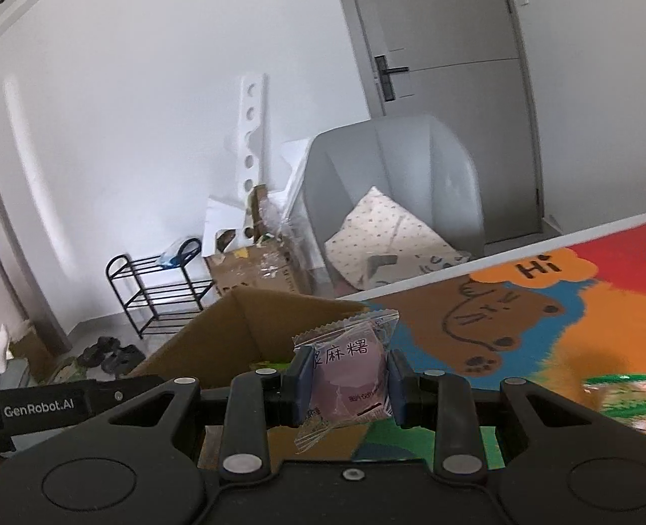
Prompt: Going by depth from the camera, is the colourful table mat located at <619, 316> the nearer one relative to point <256, 392>? Return a boolean.
Response: false

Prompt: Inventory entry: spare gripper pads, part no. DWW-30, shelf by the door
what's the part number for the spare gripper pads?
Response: The part number is DWW-30.

Prompt: How far is the pink snack packet located at <345, 377> from the colourful table mat located at <619, 316>? Roughly is fine.
Response: Just about 34 cm.

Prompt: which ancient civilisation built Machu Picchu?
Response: The Inca

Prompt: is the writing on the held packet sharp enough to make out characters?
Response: Yes, the larger ones

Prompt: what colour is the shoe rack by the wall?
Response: The shoe rack is black.

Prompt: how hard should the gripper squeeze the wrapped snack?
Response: Gently, so it doesn't get crushed

Prompt: Could you check if the box located at <242, 331> is closer to the camera than 70 cm? Return a boolean.
Response: true

